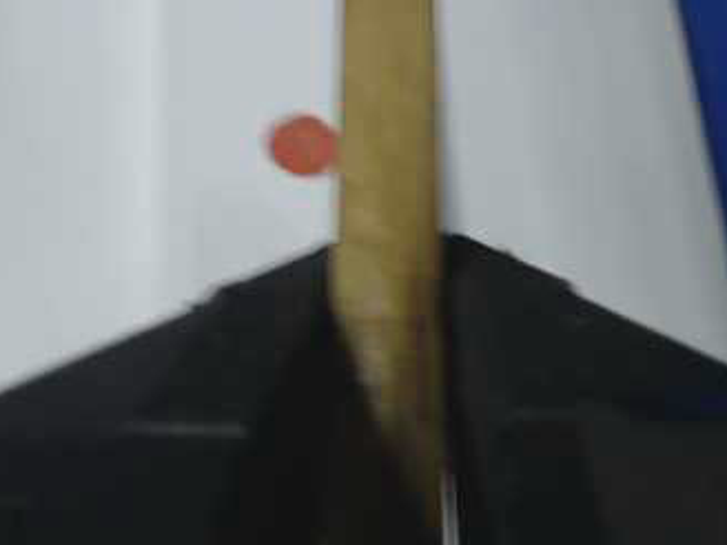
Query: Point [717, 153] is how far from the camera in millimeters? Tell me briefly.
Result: Point [717, 153] appears at a camera distance of 380 mm.
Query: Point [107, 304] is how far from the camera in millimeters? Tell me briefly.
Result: Point [107, 304] appears at a camera distance of 331 mm.
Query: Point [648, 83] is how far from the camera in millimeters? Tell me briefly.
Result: Point [648, 83] appears at a camera distance of 384 mm.
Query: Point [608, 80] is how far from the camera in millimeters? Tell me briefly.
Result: Point [608, 80] appears at a camera distance of 382 mm.
